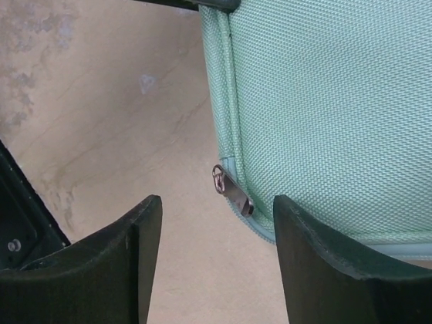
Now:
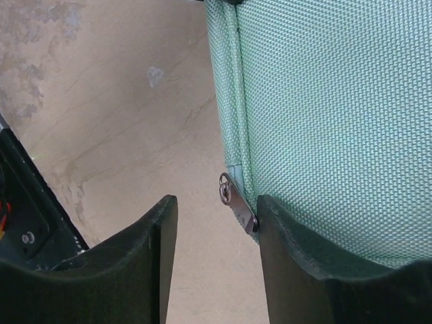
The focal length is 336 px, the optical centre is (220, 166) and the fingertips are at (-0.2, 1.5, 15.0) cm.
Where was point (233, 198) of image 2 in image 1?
[227, 187]
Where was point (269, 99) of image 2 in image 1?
[261, 97]
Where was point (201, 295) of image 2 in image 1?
[191, 295]
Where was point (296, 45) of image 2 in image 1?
[283, 47]
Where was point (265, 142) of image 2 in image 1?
[258, 134]
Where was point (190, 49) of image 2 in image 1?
[181, 58]
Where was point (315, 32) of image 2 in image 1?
[300, 36]
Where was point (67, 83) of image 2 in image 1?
[58, 91]
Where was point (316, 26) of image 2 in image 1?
[300, 31]
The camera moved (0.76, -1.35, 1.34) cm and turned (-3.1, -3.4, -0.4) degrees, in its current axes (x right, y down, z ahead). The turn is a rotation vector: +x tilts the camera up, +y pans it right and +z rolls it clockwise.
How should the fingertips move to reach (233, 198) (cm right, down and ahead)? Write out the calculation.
Match in image 1: (227, 187)
Lens distortion: small
Without the rotation = (227, 187) rotated by (3.1, 3.4, 0.4) degrees = (247, 169)
Disparity in y = 169 - 198 = -29 px
Pixels from centre = 169 - 166 = 3 px
Depth = (focal length * move down - pixels from centre * move ahead) / disparity = (336 * (-1.35) - 3 * 1.34) / (-29) = (-453.6 - 4.02) / (-29) = -457.62 / (-29) = 15.8 cm
Right of the camera = (x - centre x) * depth / focal length = (233 - 220) * 15.8 / 336 = 0.6 cm
Down from the camera = (y - centre y) * depth / focal length = (198 - 166) * 15.8 / 336 = 1.5 cm
From the fingertips = (right, down, depth) - fingertips = (0.6, 1.5, 15.8) - (-0.2, 1.5, 15.0) = (0.8, 0.0, 0.8) cm
Is that point where the fingertips would close? maybe
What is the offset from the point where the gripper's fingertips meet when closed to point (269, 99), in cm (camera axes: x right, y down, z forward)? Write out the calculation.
Match in image 1: (261, 97)
Lens distortion: small
Without the rotation = (261, 97) rotated by (3.1, 3.4, 0.4) degrees = (283, 77)
Disparity in y = 77 - 99 = -22 px
Pixels from centre = 77 - 166 = -89 px
Depth = (focal length * move down - pixels from centre * move ahead) / disparity = (336 * (-1.35) - (-89) * 1.34) / (-22) = (-453.6 - (-119.26)) / (-22) = -334.34 / (-22) = 15.2 cm
Right of the camera = (x - centre x) * depth / focal length = (269 - 220) * 15.2 / 336 = 2.2 cm
Down from the camera = (y - centre y) * depth / focal length = (99 - 166) * 15.2 / 336 = -3.0 cm
From the fingertips = (right, down, depth) - fingertips = (2.2, -3.0, 15.2) - (-0.2, 1.5, 15.0) = (2.4, -4.5, 0.2) cm
Is that point where the fingertips would close? no
